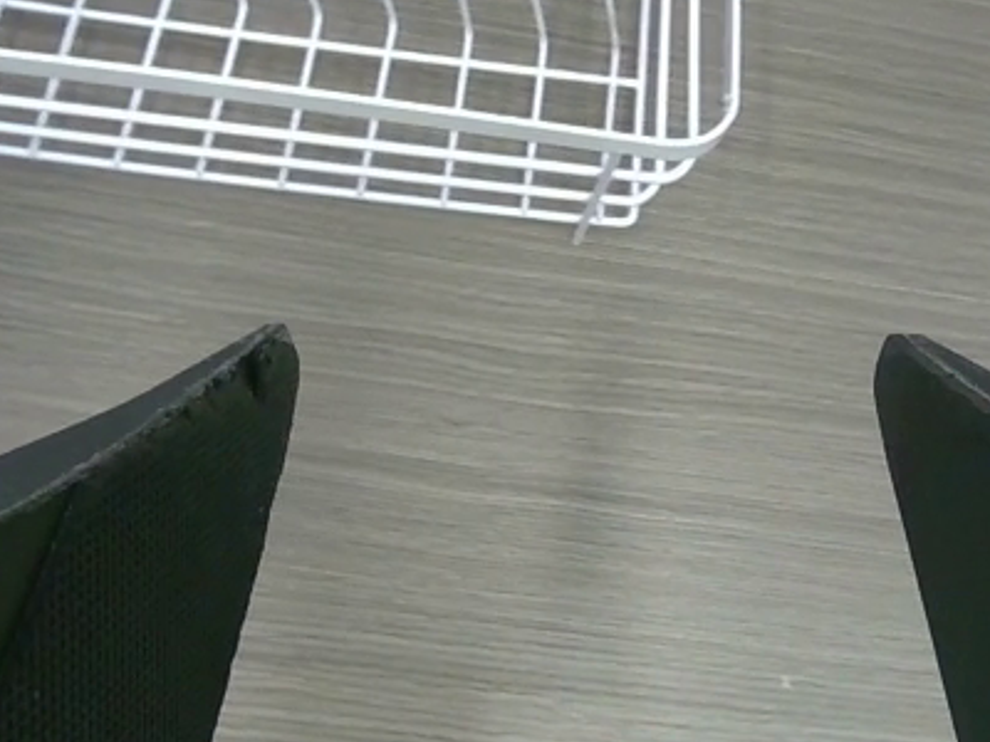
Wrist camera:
<question>How much lateral travel brings the tool tip in line with the rack seen at [184, 6]? Measure in cm.</question>
<answer>17.5 left</answer>
<question>how much further does the gripper need to advance to be level with the rack seen at [184, 6]
Measure in cm. Digits only.</question>
<answer>25.1</answer>
